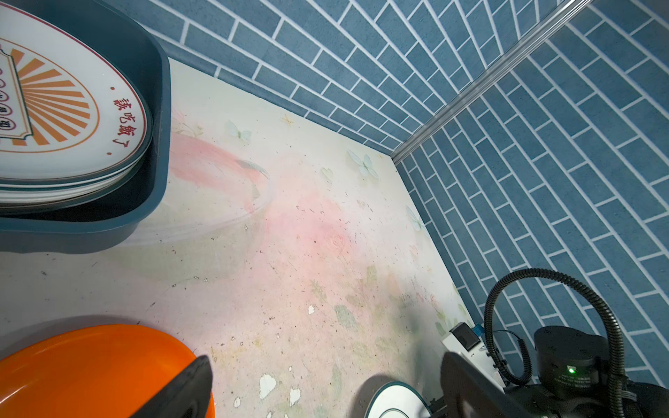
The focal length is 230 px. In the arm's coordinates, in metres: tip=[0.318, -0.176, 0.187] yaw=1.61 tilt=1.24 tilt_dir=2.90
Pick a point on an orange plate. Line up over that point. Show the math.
Orange plate: pixel (96, 370)
Going straight down, the gripper lands at: (192, 402)
Offset right in the picture ≈ -0.074 m
Offset up in the picture ≈ 0.014 m
Picture right, in the arm's axes = (cos(yaw), sin(yaw)) = (cos(1.61), sin(1.61)) = (-0.039, 0.999)
Picture up, in the arm's axes = (-sin(yaw), cos(yaw)) = (-0.999, -0.039)
Move = offset right * picture right + offset up * picture up = -0.074 * (-0.039, 0.999) + 0.014 * (-0.999, -0.039) = (-0.011, -0.074) m
New position = tip + move = (0.318, -0.176) + (-0.011, -0.074) = (0.307, -0.250) m
Length of the move = sqrt((-0.011)^2 + (-0.074)^2) = 0.075 m
Lined up before the move (within 0.02 m)? 0.075 >= 0.02, so no
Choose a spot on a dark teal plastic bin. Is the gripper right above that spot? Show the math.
Dark teal plastic bin: pixel (87, 228)
Going straight down, the gripper lands at: (192, 402)
Offset right in the picture ≈ -0.110 m
Offset up in the picture ≈ 0.076 m
Picture right, in the arm's axes = (cos(yaw), sin(yaw)) = (cos(1.61), sin(1.61)) = (-0.039, 0.999)
Picture up, in the arm's axes = (-sin(yaw), cos(yaw)) = (-0.999, -0.039)
Move = offset right * picture right + offset up * picture up = -0.110 * (-0.039, 0.999) + 0.076 * (-0.999, -0.039) = (-0.072, -0.113) m
New position = tip + move = (0.318, -0.176) + (-0.072, -0.113) = (0.246, -0.289) m
Length of the move = sqrt((-0.072)^2 + (-0.113)^2) = 0.134 m
Lined up (within 0.02 m)? 0.134 >= 0.02, so no
